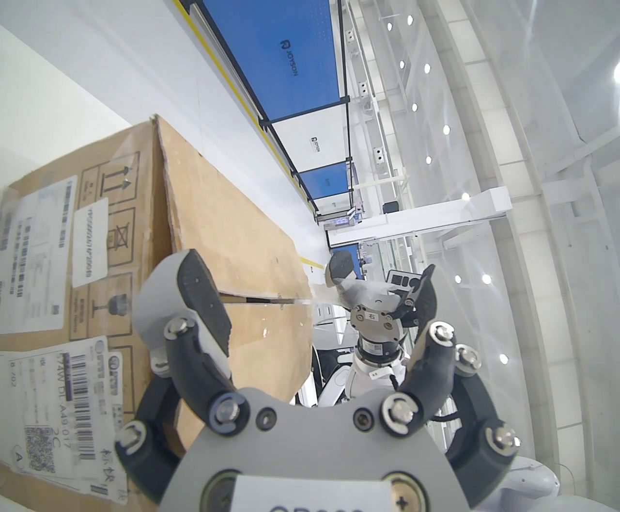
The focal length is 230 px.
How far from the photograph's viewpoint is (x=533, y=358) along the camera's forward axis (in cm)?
444.2

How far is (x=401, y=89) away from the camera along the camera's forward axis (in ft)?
20.054

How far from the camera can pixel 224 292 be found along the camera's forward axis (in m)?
0.162

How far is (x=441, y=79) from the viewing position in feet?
16.654

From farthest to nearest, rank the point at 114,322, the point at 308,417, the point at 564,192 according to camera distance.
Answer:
the point at 564,192, the point at 114,322, the point at 308,417

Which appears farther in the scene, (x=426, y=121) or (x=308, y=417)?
(x=426, y=121)

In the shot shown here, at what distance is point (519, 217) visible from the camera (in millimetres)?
4336

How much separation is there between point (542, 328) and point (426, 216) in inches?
124.28

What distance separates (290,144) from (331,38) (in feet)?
4.763

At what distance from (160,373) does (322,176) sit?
4.440 metres

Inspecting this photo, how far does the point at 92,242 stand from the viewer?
0.131 metres

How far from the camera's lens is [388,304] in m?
0.294

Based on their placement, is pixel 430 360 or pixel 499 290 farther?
pixel 499 290

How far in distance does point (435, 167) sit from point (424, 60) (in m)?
2.570

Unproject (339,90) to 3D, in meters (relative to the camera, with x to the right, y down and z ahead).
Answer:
(0.271, -1.831, 2.504)

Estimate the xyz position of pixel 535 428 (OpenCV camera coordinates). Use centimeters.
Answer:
(458.7, 358.1, 429.7)

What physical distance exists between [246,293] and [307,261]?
4045 millimetres

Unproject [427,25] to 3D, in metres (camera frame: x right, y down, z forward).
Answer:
(2.598, -5.365, 4.949)

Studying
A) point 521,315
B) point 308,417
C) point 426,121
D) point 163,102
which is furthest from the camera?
point 426,121

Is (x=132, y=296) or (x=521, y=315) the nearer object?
(x=132, y=296)

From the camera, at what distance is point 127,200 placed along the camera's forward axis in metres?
0.132

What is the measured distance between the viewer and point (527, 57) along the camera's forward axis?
3.552m

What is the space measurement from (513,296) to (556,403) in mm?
2211
